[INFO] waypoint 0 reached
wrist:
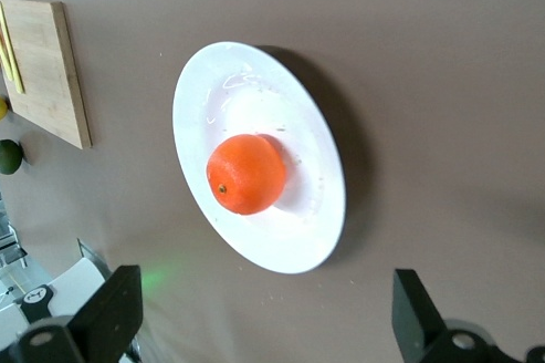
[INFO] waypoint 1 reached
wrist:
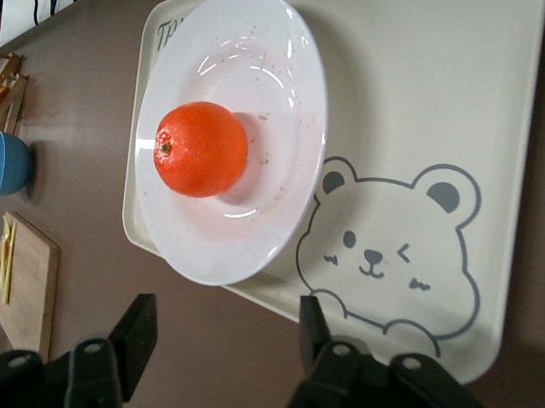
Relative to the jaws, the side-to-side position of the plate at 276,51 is 0.028 m to the right.
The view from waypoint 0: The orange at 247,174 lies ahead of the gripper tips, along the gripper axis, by 0.203 m.
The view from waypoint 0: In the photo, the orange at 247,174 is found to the left of the gripper.
